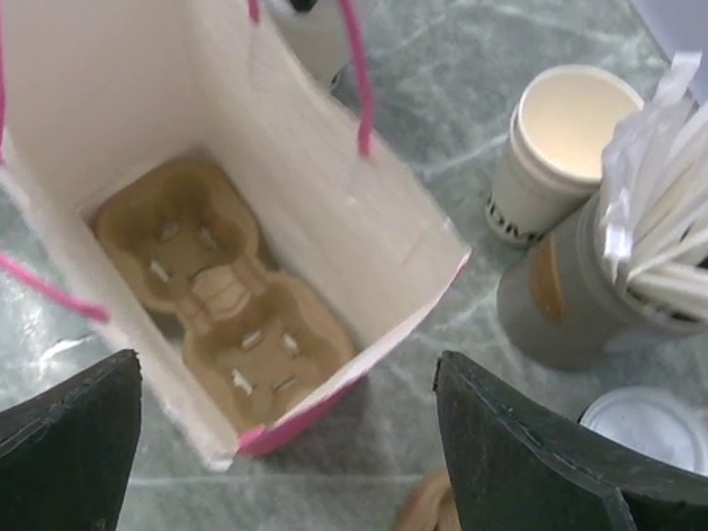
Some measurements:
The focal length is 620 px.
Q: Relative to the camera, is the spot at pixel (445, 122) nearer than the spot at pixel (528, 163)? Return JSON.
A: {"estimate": false}
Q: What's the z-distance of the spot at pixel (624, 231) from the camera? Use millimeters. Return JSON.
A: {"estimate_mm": 307}
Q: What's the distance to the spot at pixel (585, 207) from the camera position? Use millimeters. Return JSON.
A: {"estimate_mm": 389}
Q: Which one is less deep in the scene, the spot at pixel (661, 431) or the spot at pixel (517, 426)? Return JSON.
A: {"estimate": "spot at pixel (517, 426)"}
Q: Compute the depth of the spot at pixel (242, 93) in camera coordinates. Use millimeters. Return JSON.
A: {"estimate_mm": 317}
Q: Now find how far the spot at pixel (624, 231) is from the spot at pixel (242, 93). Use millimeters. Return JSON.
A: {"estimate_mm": 202}
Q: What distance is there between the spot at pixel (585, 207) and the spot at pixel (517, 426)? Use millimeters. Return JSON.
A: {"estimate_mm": 320}
